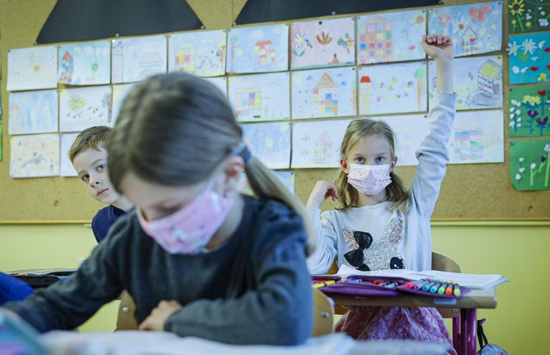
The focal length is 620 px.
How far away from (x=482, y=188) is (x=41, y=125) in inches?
111

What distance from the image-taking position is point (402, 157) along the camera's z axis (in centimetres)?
341

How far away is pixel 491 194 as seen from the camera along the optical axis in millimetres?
3270

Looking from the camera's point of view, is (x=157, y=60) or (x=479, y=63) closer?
(x=479, y=63)

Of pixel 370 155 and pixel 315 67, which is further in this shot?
pixel 315 67

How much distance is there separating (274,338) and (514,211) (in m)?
2.68

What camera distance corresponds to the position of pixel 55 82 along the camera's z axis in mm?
4117

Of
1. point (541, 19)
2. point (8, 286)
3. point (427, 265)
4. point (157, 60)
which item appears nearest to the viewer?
point (8, 286)

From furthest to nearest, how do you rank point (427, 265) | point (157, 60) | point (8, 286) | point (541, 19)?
point (157, 60)
point (541, 19)
point (427, 265)
point (8, 286)

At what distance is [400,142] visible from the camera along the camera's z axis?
135 inches

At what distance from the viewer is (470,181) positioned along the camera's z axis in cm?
330

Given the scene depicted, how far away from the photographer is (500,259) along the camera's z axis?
10.6 feet

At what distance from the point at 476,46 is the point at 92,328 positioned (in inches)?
116

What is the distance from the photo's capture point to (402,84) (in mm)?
3424

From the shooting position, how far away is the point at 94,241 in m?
3.98

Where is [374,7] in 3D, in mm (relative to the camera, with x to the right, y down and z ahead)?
(563, -959, 3502)

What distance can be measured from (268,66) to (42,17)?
166cm

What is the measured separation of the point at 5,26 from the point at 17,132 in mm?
756

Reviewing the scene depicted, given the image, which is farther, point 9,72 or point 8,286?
point 9,72

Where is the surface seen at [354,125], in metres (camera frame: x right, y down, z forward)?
(0.33, -0.22, 2.57)

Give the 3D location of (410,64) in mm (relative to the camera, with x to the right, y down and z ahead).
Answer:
(748, -624, 3420)

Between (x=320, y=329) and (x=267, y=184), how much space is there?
0.34m

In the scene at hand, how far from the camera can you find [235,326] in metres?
0.85
